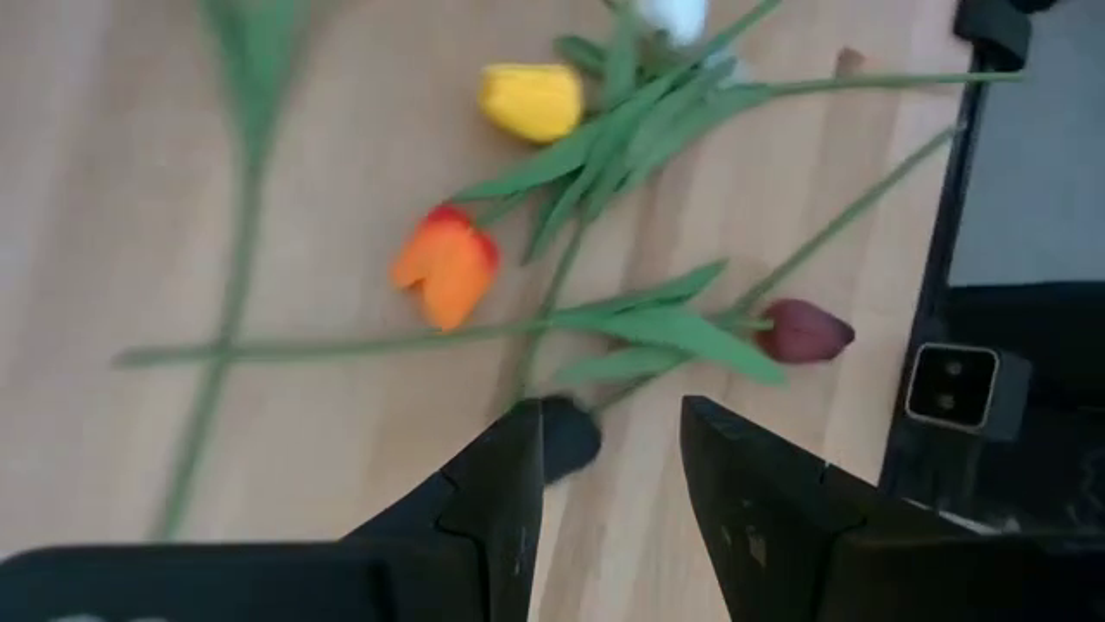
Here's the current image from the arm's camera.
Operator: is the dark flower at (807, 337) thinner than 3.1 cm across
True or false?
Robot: false
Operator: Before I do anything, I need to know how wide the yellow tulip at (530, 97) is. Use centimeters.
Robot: ~3.0 cm
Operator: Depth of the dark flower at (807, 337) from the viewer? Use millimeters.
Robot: ~276 mm
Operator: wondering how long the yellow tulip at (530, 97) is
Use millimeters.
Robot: ~44 mm
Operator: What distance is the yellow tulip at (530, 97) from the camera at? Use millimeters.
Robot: ~232 mm
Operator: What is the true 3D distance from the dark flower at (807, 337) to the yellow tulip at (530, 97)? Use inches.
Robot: ~6.9 in
